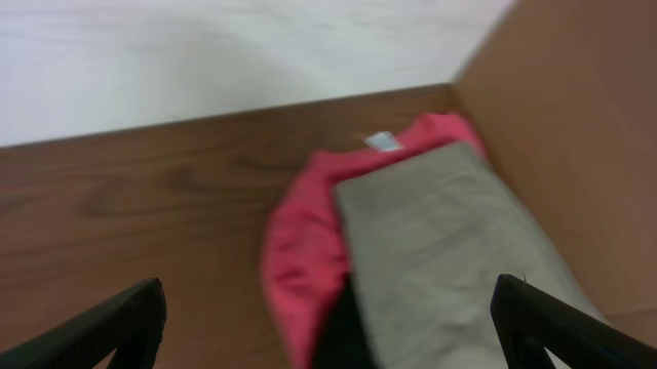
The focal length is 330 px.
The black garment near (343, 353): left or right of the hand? Right for the black garment near (343, 353).
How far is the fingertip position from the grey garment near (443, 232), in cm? I estimate 34.3 centimeters.
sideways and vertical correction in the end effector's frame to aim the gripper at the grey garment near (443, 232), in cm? Aligning the claw with the grey garment near (443, 232) in the gripper's own frame takes 14.2 centimeters right and 15.1 centimeters down.
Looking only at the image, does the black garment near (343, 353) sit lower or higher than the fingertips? The black garment near (343, 353) is lower in the image.
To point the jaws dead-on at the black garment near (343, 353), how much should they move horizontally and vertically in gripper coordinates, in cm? The gripper should go 1.7 centimeters right and 22.3 centimeters down.
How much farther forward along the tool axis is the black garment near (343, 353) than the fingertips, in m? Approximately 0.160 meters.
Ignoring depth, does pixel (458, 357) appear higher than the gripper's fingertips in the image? No.
